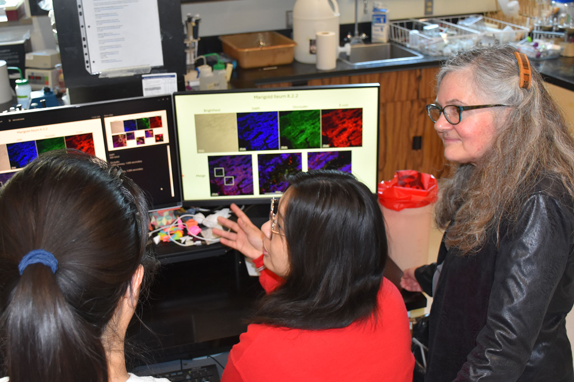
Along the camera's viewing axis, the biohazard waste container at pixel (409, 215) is 239.8 centimeters out.
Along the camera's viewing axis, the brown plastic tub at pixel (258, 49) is 363.0 centimeters out.
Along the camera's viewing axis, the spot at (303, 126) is 215.1 centimeters out.
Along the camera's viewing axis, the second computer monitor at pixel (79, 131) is 205.2 centimeters out.
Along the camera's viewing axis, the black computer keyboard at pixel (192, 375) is 195.2 centimeters out.
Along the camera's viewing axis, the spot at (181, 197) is 221.8 centimeters out.
